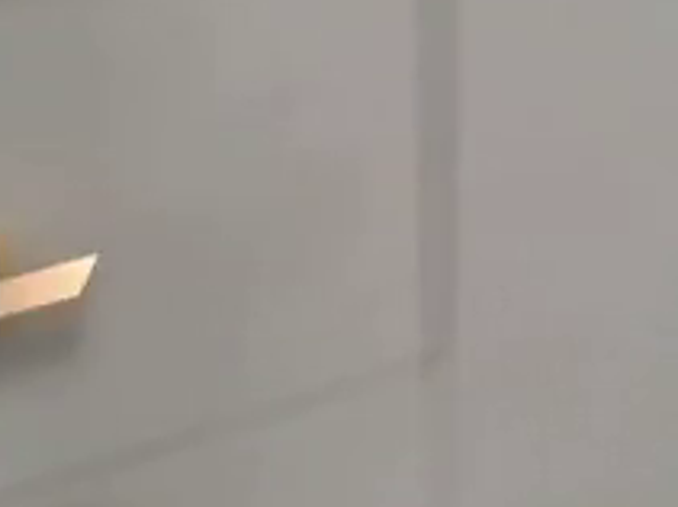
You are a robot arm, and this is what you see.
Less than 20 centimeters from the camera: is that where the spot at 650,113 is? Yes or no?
no
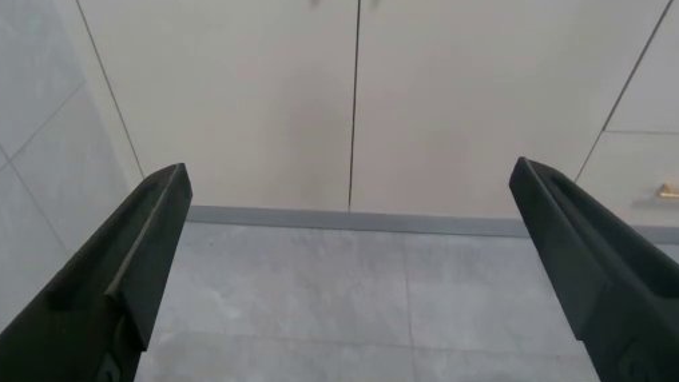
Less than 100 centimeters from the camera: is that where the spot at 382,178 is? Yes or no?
yes
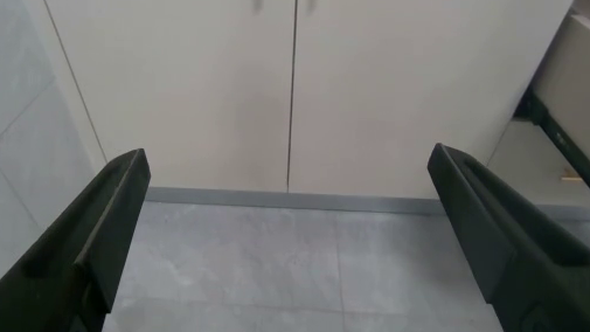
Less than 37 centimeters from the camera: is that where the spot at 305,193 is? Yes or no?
no
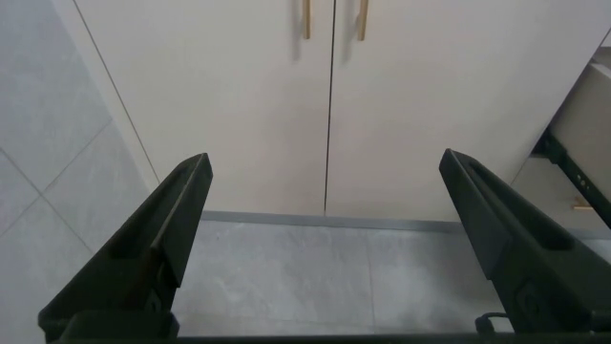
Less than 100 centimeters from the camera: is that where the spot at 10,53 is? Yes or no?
yes
